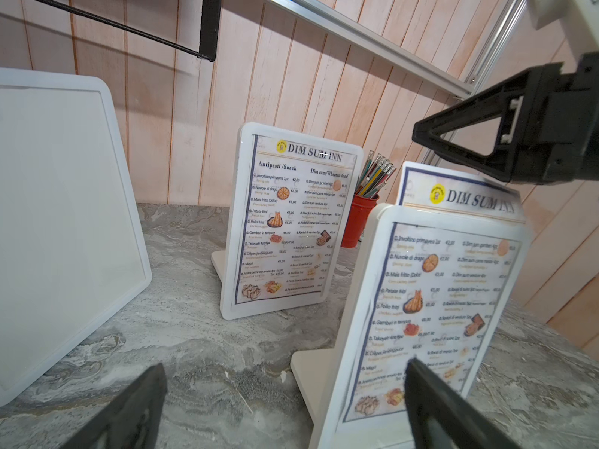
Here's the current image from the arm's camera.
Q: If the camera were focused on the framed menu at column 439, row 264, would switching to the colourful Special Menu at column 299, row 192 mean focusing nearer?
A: No
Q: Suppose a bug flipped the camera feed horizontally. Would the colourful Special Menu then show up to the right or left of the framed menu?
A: Right
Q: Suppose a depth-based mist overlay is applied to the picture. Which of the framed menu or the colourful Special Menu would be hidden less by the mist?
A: The framed menu
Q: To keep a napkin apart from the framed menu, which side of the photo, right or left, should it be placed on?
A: Left
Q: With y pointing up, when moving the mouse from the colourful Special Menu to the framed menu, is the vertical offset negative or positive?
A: Negative
